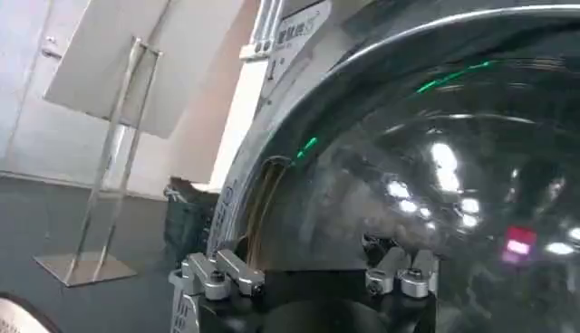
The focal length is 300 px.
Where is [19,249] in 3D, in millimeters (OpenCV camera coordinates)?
(-1230, 345, 1333)

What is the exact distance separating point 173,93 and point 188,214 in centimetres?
62.3

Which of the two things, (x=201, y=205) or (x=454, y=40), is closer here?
(x=454, y=40)

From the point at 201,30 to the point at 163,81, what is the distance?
1.067 ft

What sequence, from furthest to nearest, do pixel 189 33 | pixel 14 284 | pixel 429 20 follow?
pixel 189 33 > pixel 14 284 > pixel 429 20

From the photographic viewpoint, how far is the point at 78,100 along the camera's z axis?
48.92 inches

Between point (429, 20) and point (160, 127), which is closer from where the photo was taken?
point (429, 20)

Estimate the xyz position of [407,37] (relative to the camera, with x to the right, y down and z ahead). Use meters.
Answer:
(0.097, -0.115, 0.253)

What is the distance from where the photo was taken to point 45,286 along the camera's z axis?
1.09m

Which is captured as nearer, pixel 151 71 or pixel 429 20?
pixel 429 20

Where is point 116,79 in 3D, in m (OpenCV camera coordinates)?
(-0.782, -0.411, 1.312)

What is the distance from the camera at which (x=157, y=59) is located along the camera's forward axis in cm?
140.4

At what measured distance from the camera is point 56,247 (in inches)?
57.36

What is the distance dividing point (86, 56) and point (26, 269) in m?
0.88

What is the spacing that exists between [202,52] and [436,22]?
1538mm

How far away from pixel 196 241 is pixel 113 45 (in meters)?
0.99

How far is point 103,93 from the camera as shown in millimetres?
1299

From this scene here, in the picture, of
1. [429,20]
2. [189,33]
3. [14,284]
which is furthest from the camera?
[189,33]

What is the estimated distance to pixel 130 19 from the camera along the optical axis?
1.25m

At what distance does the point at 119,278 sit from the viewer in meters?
1.30

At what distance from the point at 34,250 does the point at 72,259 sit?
18.8 centimetres

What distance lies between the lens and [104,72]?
1267 millimetres

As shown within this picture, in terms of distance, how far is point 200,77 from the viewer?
1.61 metres
